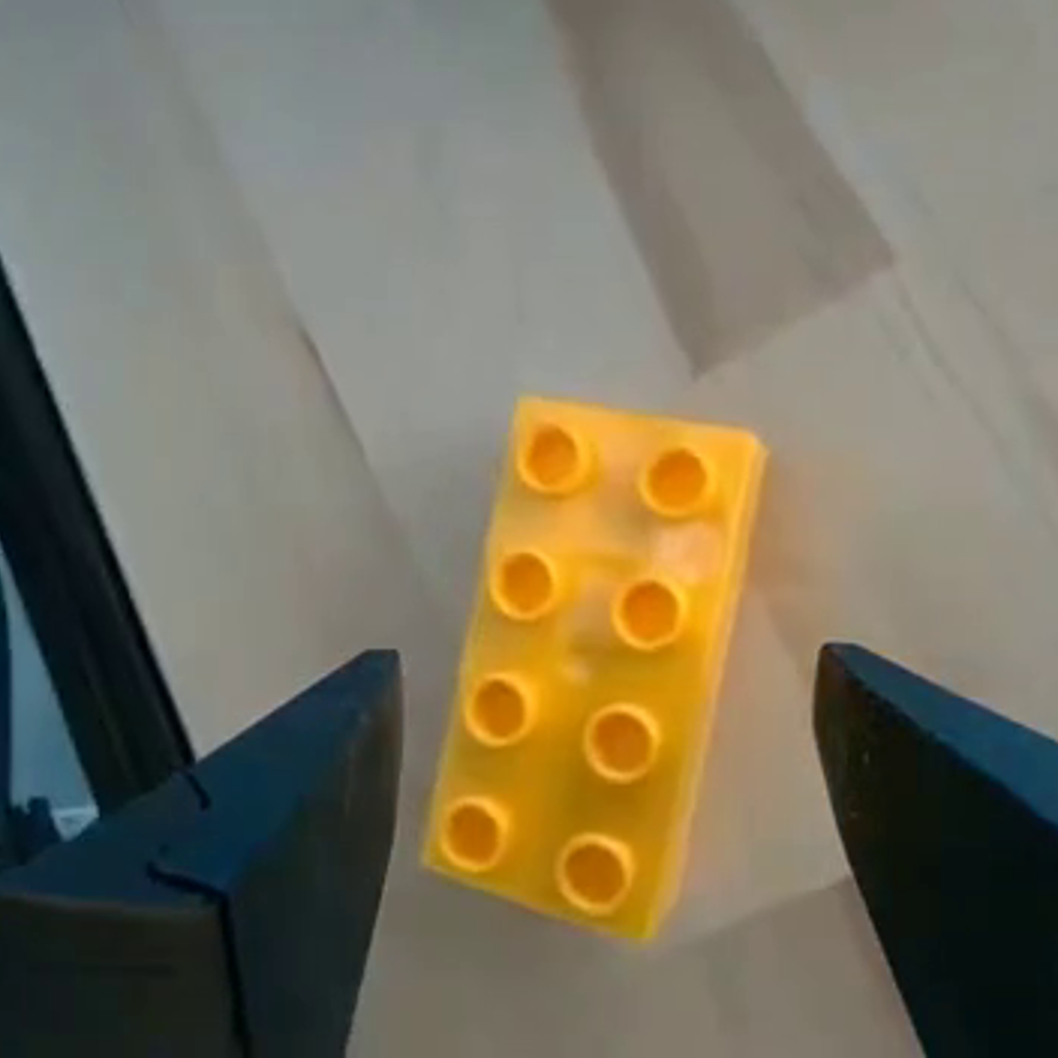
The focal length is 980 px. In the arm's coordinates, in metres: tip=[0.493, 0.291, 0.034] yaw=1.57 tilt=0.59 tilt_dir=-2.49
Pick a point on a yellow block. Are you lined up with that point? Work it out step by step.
Yellow block: pixel (596, 665)
Where the gripper would land: (639, 678)
Gap right in the picture ≈ -0.005 m
Gap up in the picture ≈ 0.001 m
Picture right, in the arm's axes = (cos(yaw), sin(yaw)) = (cos(1.57), sin(1.57)) = (0.001, 1.000)
Picture up, in the arm's axes = (-sin(yaw), cos(yaw)) = (-1.000, 0.001)
Move = gap right × picture right + gap up × picture up = -0.005 × (0.001, 1.000) + 0.001 × (-1.000, 0.001) = (-0.001, -0.005) m
Goal = tip + move = (0.493, 0.291) + (-0.001, -0.005) = (0.492, 0.286) m
Length of the move = √((-0.001)² + (-0.005)²) = 0.005 m
Lined up (within 0.02 m)? 0.005 < 0.02, so yes
